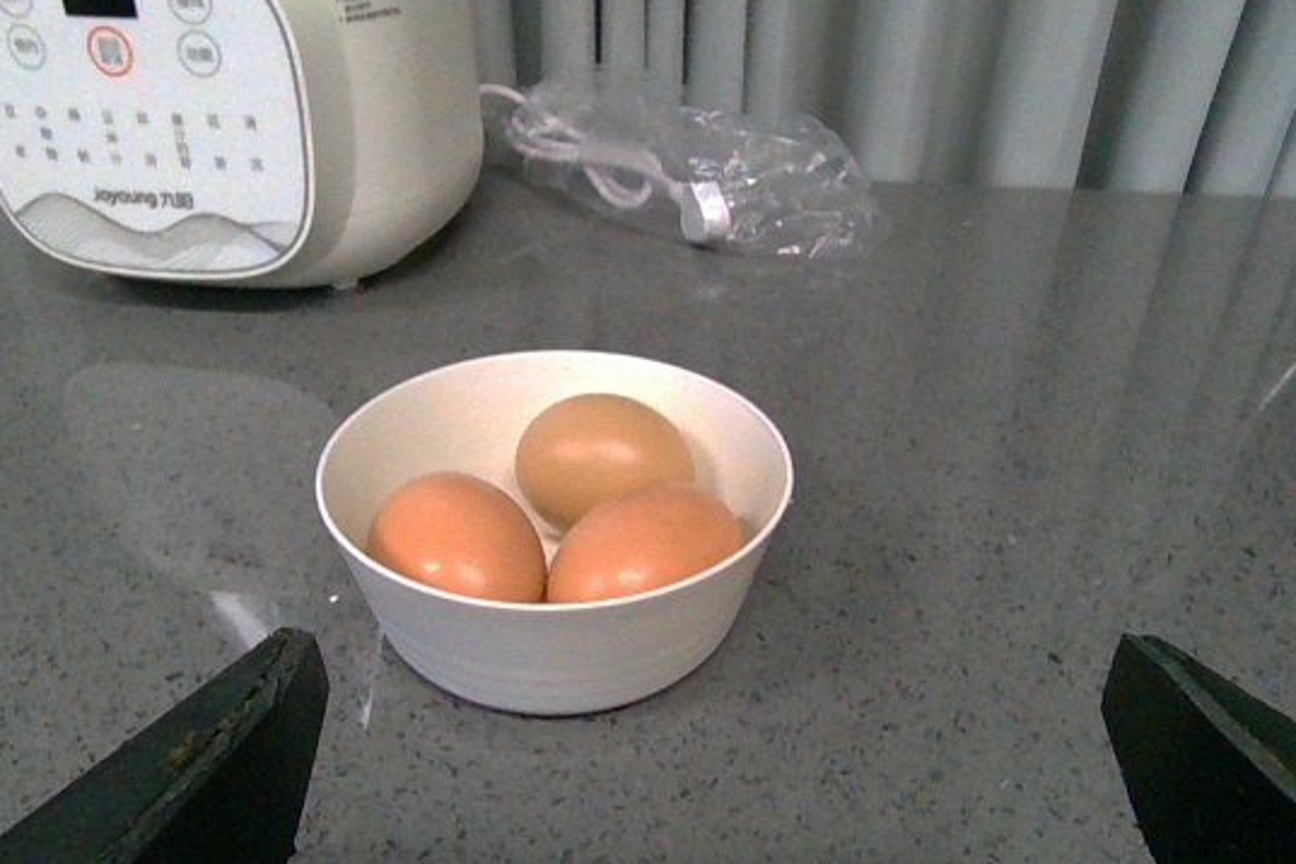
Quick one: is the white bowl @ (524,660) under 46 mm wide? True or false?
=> False.
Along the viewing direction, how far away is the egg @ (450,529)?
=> Estimated at 22.8 cm.
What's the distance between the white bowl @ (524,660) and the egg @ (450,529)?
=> Around 3.8 cm, point to point.
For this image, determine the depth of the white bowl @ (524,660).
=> It's about 20.8 cm away.
